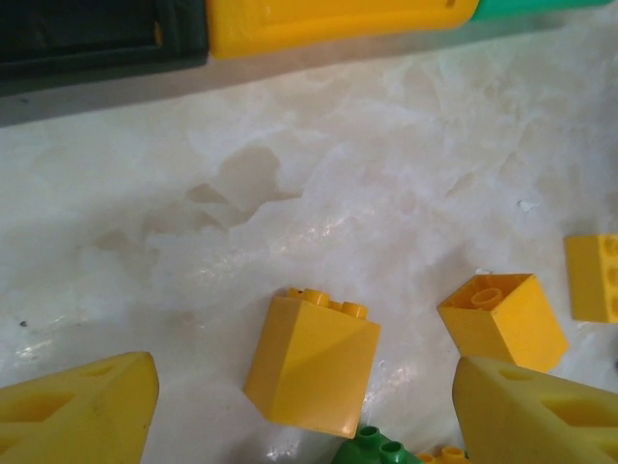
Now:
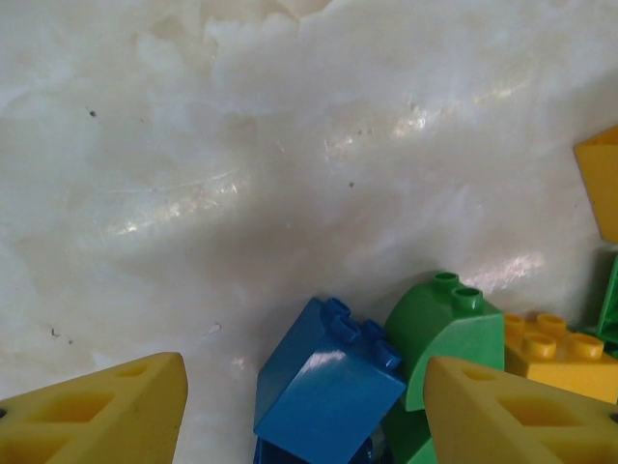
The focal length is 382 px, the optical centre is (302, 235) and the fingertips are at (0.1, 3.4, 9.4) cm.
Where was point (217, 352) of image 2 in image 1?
out of view
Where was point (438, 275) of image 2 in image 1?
[362, 431]
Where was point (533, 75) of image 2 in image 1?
[402, 259]
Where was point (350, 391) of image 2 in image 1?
out of view
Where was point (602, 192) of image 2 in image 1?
[462, 340]
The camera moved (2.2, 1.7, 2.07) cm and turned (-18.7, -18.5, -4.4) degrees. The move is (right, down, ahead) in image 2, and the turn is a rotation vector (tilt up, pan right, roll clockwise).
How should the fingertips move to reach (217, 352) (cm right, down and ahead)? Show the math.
Match in image 1: out of view, so can't triangulate
Depth by eye ≈ 14.2 cm
Right of the camera = (x − centre x) × depth / focal length = (217 − 302) × 14.2 / 382 = -3.2 cm
Down from the camera = (y − centre y) × depth / focal length = (352 − 235) × 14.2 / 382 = 4.3 cm
From the fingertips = (right, down, depth) − fingertips = (-3.2, 4.3, 14.2) − (0.1, 3.4, 9.4) = (-3.3, 0.9, 4.8) cm
Would closing now pinch that exact spot? no
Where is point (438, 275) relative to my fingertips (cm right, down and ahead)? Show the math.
Match in image 1: (362, 431)
Lens distortion: small
Corrected for the turn = (362, 431) rotated by (18.7, 18.5, 4.4) degrees = (475, 311)
Shift in x = 475 − 438 = 37 px
Pixels from centre = 475 − 302 = 173 px
Depth = (focal length × move right − pixels from centre × move ahead) / shift = (382 × 2.2 − 173 × 2.07) / 37 = (840.4 − 358.11) / 37 = 482.29 / 37 = 13.0 cm
Right of the camera = (x − centre x) × depth / focal length = (438 − 302) × 13.0 / 382 = 4.6 cm
Down from the camera = (y − centre y) × depth / focal length = (275 − 235) × 13.0 / 382 = 1.4 cm
From the fingertips = (right, down, depth) − fingertips = (4.6, 1.4, 13.0) − (0.1, 3.4, 9.4) = (4.5, -2.0, 3.6) cm
Would closing now pinch that exact spot? no
